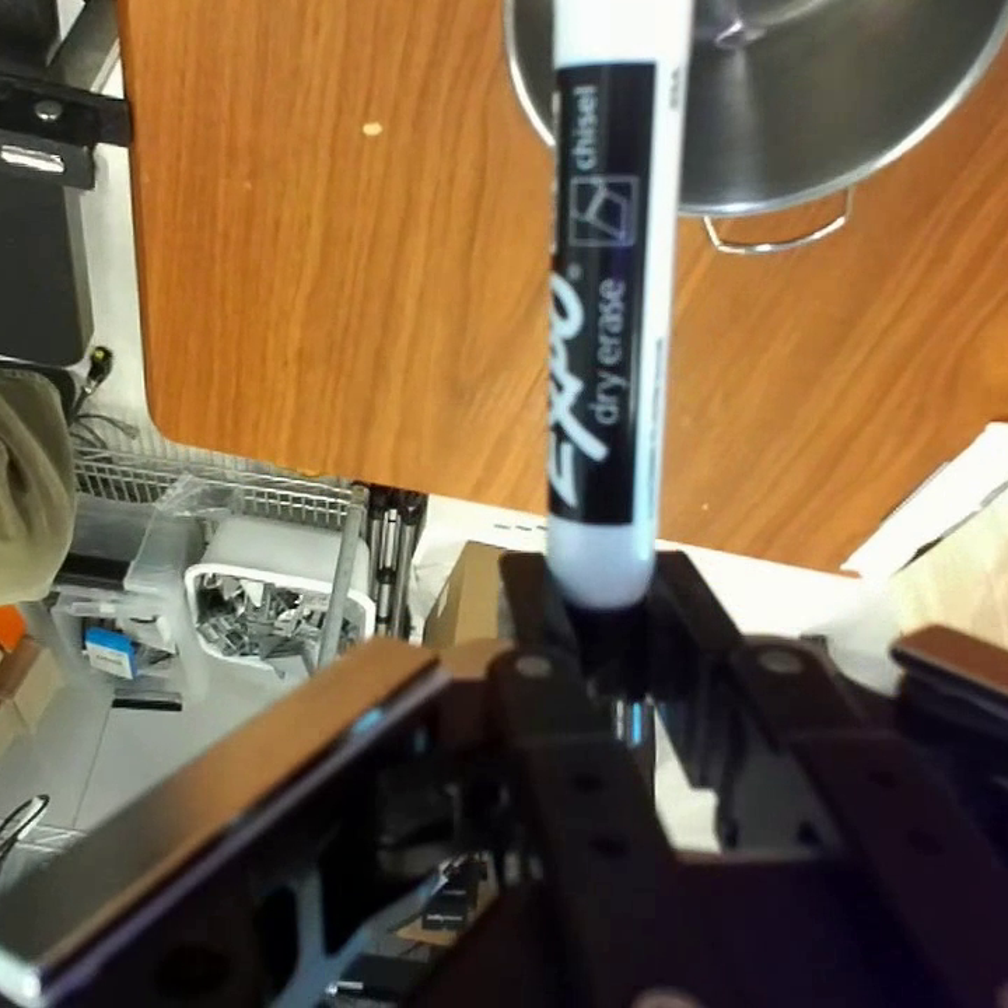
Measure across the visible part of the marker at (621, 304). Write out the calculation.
Physical span ≈ 1.6 cm
Edges: (552, 302), (671, 306)
Span in the image = √((671 − 552)² + (306 − 302)²) = 119 px
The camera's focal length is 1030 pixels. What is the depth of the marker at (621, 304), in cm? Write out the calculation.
Depth = focal length × physical span / span in the image = 1030 × 1.6 / 119 = 13.8 cm
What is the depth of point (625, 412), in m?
0.144
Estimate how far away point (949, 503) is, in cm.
41.8
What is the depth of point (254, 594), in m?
1.592
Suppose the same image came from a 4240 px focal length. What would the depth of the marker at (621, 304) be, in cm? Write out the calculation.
Depth = focal length × physical span / span in the image = 4240 × 1.6 / 119 = 57.0 cm
